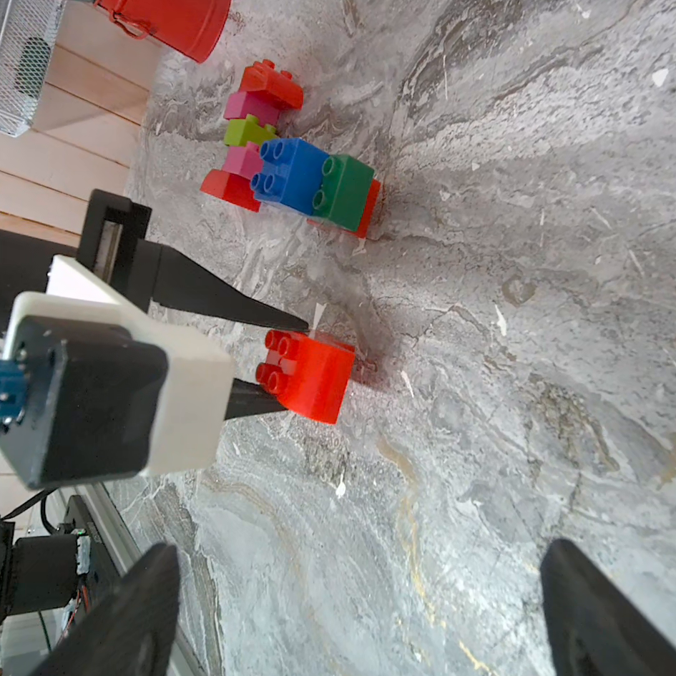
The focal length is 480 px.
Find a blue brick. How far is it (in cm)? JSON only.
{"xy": [288, 182], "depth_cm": 24.2}
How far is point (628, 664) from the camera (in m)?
0.07
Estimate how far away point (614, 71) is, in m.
0.18
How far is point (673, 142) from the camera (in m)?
0.16
